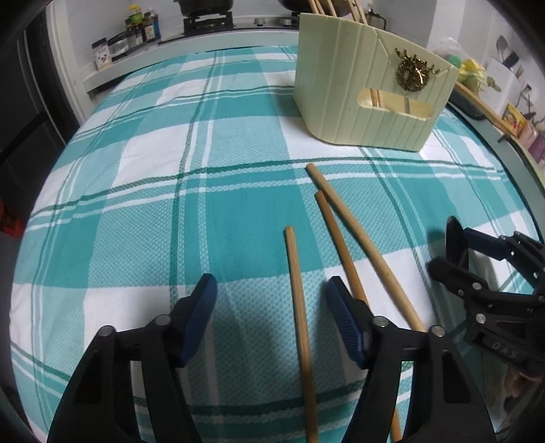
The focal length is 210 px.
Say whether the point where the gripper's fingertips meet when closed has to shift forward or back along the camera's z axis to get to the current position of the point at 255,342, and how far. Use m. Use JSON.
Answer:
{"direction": "back", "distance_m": 0.029}

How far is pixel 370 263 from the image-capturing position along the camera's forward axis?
12.6 centimetres

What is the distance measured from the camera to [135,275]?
11.7cm

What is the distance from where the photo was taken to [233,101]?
233 millimetres

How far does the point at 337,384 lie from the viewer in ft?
0.288

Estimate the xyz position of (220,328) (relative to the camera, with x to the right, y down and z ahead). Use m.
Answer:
(-0.028, 0.057, 0.105)

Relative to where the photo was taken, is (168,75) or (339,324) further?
(168,75)

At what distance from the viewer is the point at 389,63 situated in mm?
110

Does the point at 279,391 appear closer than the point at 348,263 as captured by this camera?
Yes

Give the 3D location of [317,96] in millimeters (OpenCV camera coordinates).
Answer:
(42, -117, 161)

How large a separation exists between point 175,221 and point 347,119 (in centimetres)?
16.7

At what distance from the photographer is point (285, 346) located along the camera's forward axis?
10.1cm

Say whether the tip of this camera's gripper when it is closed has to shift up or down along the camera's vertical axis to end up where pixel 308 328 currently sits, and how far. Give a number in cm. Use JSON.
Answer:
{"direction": "down", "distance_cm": 2.2}

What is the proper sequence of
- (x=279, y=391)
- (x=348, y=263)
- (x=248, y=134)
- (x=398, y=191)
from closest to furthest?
(x=279, y=391) → (x=348, y=263) → (x=398, y=191) → (x=248, y=134)

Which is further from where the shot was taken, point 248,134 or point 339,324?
point 248,134

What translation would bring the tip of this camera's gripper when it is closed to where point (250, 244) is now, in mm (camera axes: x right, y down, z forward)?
(-13, -23, 2)

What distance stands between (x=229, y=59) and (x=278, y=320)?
50.0 centimetres

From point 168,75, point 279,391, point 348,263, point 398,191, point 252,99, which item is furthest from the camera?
point 168,75

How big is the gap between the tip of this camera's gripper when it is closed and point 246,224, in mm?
40

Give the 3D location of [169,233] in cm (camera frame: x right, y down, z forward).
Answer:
(-7.1, 0.6, 13.4)

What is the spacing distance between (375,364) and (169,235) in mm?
138

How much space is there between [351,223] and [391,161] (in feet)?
0.342

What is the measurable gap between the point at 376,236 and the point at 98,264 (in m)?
0.208

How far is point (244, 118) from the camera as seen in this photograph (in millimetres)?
209

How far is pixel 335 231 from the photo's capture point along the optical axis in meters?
0.137

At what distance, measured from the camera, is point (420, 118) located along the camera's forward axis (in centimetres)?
15.7

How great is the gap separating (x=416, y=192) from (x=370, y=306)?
12.3 cm
